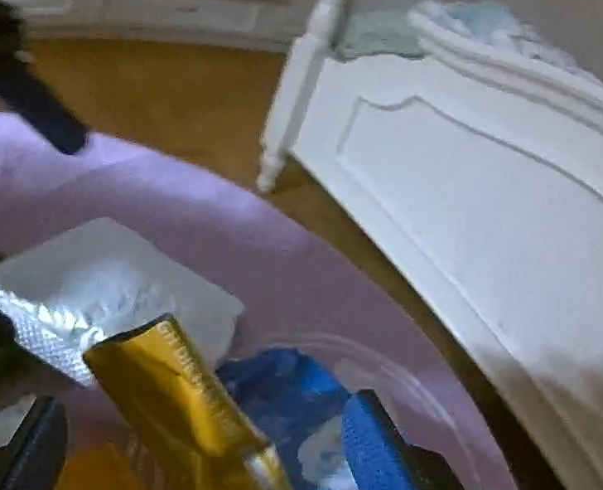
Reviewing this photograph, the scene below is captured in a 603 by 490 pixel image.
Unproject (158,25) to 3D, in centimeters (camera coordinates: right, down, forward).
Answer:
(-57.3, -95.3, 201.2)

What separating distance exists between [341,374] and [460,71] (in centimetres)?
77.8

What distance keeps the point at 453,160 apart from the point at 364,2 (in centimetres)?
195.0

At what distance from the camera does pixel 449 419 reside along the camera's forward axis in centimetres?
23.4

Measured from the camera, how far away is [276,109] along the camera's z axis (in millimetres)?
1257

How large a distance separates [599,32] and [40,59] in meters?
2.677

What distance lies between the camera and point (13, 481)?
2.78 inches

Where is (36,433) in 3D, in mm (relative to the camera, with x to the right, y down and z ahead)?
(-50, 36, 84)

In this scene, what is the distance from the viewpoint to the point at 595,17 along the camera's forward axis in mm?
2231

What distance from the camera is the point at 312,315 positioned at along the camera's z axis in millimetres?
251

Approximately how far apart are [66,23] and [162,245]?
1966 millimetres

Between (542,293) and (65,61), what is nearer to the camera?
(542,293)

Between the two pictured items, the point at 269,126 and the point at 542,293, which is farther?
the point at 269,126

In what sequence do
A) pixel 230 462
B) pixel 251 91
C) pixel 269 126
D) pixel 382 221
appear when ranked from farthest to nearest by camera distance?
pixel 251 91, pixel 269 126, pixel 382 221, pixel 230 462

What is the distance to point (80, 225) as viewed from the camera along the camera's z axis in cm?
24.2

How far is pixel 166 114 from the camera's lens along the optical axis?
60.96 inches

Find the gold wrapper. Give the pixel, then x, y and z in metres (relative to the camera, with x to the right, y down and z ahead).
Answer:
(221, 474), at (-0.021, 0.067, 0.139)

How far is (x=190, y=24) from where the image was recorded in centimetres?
208.5
